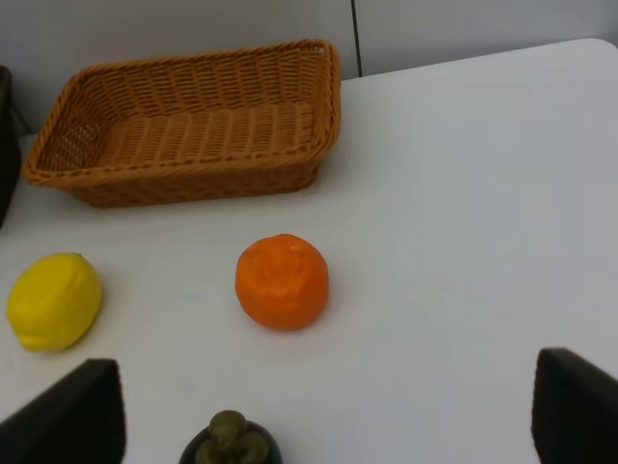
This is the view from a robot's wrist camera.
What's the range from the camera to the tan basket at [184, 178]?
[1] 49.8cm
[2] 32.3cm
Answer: 1
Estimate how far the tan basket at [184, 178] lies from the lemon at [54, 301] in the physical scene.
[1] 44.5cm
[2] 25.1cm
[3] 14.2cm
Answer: 3
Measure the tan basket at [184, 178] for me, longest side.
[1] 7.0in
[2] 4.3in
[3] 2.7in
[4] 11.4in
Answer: 4
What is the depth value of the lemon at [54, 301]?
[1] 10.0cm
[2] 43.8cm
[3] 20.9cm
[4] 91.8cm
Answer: 2
